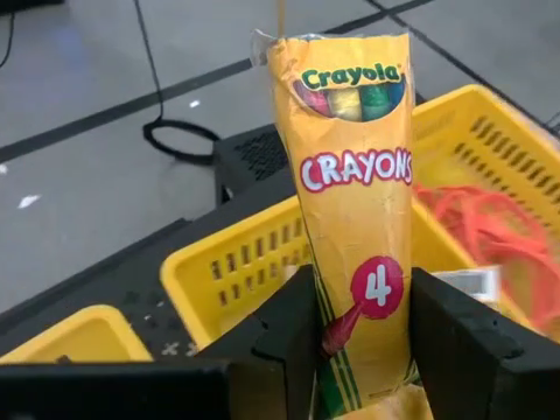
Input: How far left or right should I steer the arm to line up with the long yellow packet?
Output: 0.007 metres to the left
Input: From the gripper's perspective, how far above or below its aim is the long yellow packet?
Output: 0.055 metres up
